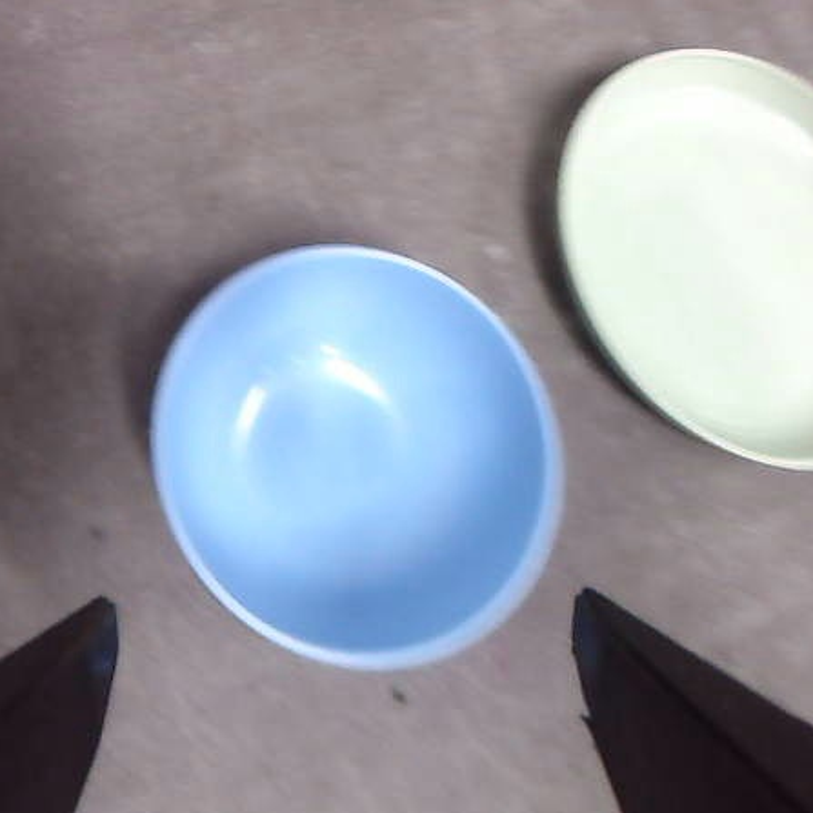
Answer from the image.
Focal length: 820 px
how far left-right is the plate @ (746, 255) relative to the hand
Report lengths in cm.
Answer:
19.0 cm to the right
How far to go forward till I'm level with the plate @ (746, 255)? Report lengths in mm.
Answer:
about 297 mm
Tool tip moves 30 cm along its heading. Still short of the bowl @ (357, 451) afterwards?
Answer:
no
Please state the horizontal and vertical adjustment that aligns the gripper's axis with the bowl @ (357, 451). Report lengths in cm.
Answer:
0.2 cm to the right, 5.0 cm down
